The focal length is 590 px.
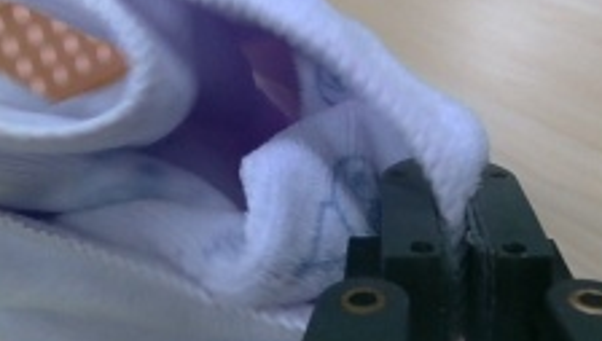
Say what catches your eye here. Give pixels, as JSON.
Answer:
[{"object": "towel", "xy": [95, 146]}]

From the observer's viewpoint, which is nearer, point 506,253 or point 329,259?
point 506,253

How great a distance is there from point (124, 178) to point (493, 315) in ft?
0.362

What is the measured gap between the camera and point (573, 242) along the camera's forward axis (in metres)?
0.256

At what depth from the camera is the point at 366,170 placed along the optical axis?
5.42 inches

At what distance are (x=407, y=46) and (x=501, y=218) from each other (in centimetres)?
31.5

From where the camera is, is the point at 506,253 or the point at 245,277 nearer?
the point at 506,253

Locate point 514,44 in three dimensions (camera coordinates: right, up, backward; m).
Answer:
(0.139, 0.083, -0.365)

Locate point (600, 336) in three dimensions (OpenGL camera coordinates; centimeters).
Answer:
(3.3, -1.8, -5.9)

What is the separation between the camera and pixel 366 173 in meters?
0.138

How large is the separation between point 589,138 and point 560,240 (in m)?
0.071

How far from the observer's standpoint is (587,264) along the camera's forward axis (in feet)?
0.812

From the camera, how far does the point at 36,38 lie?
0.380m

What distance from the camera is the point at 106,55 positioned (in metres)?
0.413

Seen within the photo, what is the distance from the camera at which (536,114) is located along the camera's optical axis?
0.317m

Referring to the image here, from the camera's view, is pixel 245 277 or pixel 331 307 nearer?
pixel 331 307

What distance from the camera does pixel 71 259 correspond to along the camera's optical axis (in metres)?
0.140

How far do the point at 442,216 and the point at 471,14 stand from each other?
33.9 cm
